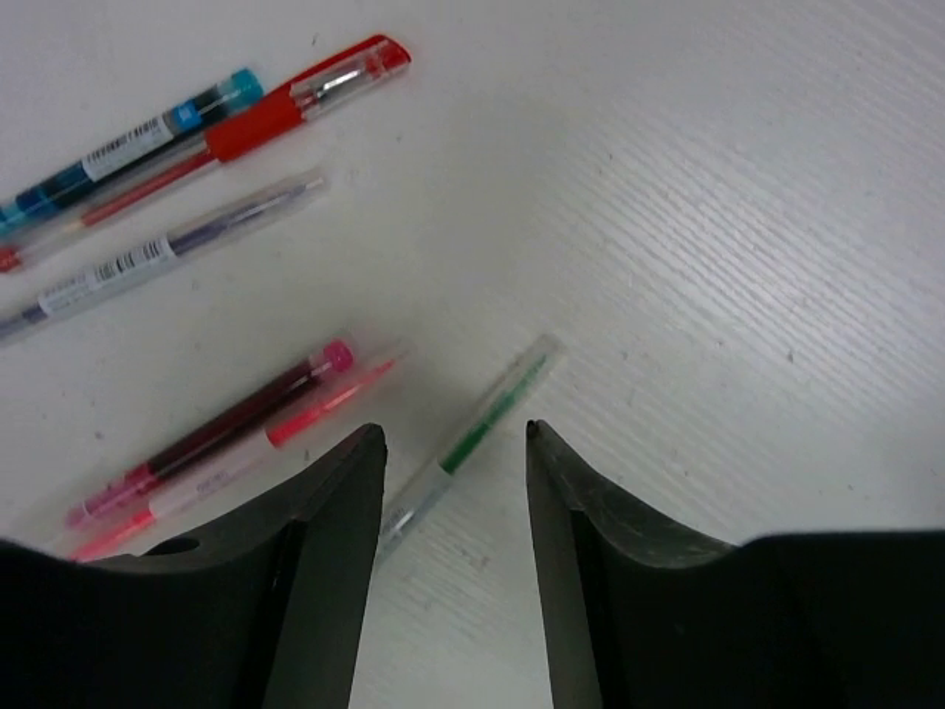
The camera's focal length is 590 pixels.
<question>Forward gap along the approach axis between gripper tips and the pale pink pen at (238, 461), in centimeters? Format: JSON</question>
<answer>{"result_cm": 1.5}</answer>
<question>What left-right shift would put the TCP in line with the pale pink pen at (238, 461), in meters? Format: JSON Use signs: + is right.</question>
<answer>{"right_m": -0.072}</answer>
